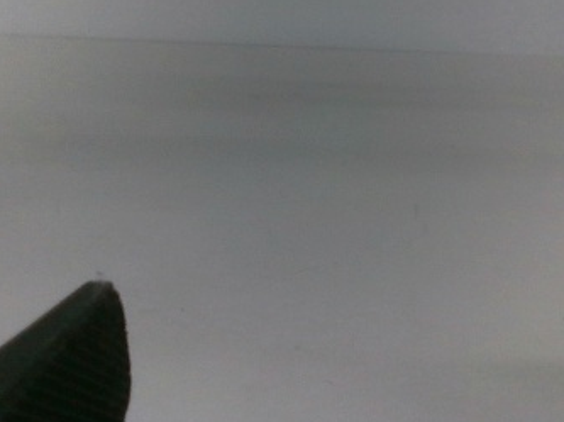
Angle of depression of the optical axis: 34 degrees
